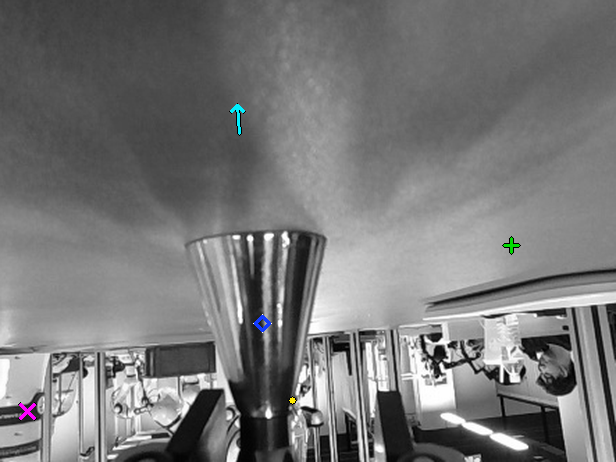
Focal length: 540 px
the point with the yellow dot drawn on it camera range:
0.149m
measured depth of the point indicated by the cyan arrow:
0.067m
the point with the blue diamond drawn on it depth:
0.143m
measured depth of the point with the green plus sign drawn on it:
0.203m
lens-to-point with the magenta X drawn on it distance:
1.117m
